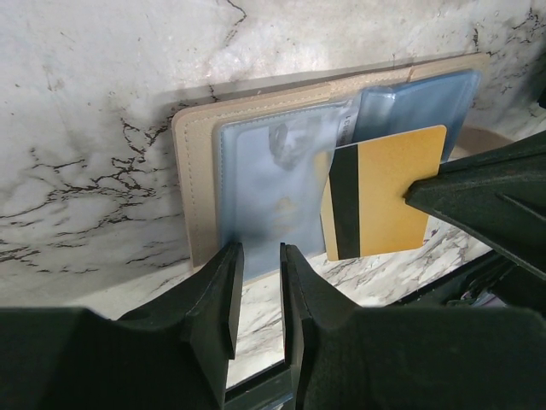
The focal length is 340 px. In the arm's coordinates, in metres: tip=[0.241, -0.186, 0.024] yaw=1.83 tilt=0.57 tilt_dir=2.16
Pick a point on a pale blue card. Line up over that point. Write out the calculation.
Pale blue card: at (273, 179)
Where the gripper would land: (253, 242)
Gap right in the picture ≈ 0.009 m
Gap up in the picture ≈ 0.034 m
Picture right, in the arm's axes = (cos(yaw), sin(yaw)) = (cos(1.83), sin(1.83)) = (-0.256, 0.967)
Picture up, in the arm's axes = (-sin(yaw), cos(yaw)) = (-0.967, -0.256)
Move = gap right × picture right + gap up × picture up = 0.009 × (-0.256, 0.967) + 0.034 × (-0.967, -0.256) = (-0.035, 0.000) m
Target = tip + move = (0.241, -0.186) + (-0.035, 0.000) = (0.206, -0.186) m
Length of the move = √((-0.035)² + 0.000²) = 0.035 m
Lined up already (within 0.02 m)? 0.035 ≥ 0.02, so no
